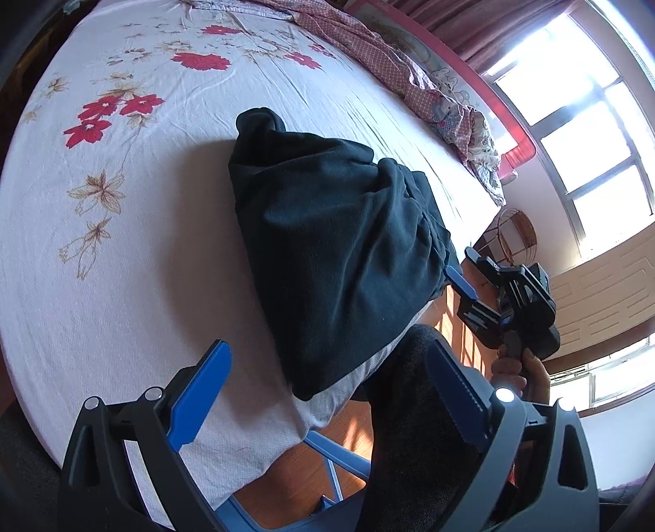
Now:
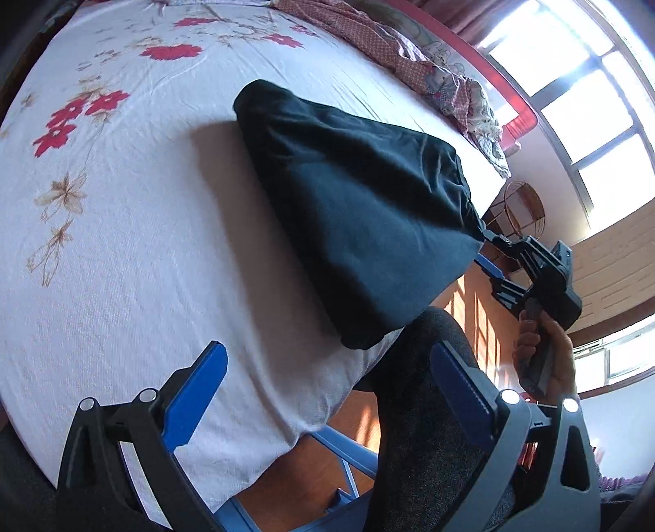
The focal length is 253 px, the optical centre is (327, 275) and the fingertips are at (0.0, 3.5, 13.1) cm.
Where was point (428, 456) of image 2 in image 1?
[422, 459]
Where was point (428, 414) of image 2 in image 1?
[421, 417]
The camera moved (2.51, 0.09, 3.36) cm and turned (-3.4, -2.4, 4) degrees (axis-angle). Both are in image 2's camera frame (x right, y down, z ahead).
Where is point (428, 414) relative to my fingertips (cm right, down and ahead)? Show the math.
Match in image 1: (421, 417)
Lens distortion: too large to triangulate
Depth: about 21.8 cm
Right of the camera: about 10.5 cm
Down from the camera: about 14.4 cm
From the fingertips = (right, down, depth) - fingertips = (10.5, 14.4, 21.8) - (0.0, 3.5, 13.1) = (10.5, 10.9, 8.7) cm
Is that point where the fingertips would close? no
